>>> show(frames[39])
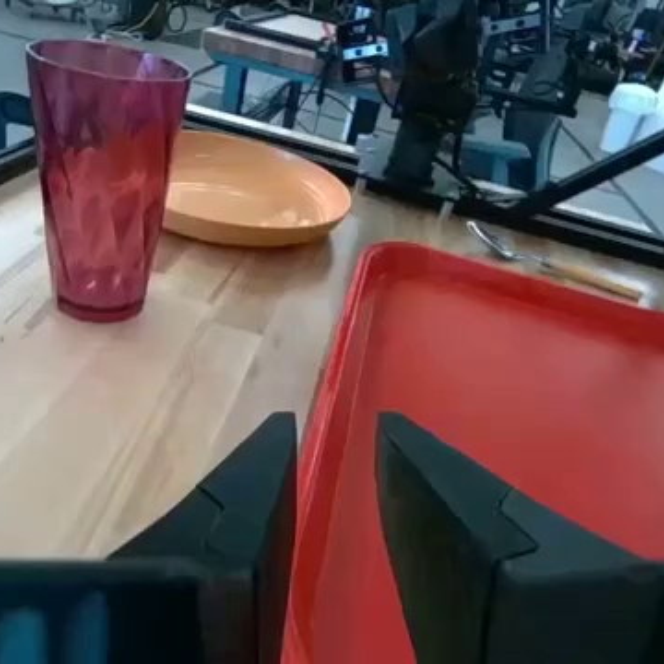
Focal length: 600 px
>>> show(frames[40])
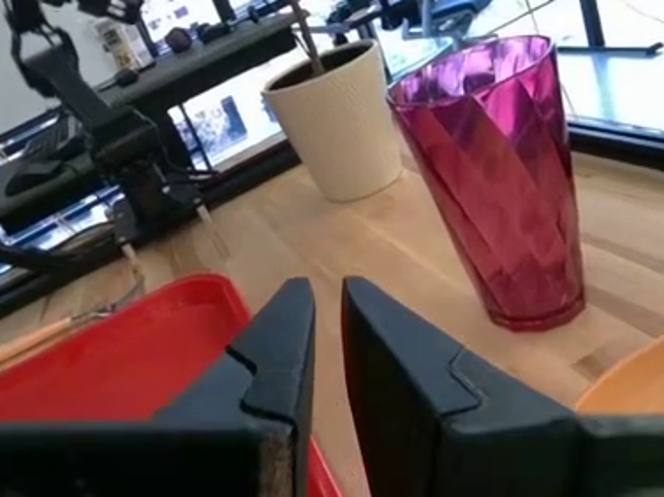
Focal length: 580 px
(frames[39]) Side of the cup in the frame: left.
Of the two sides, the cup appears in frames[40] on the right.
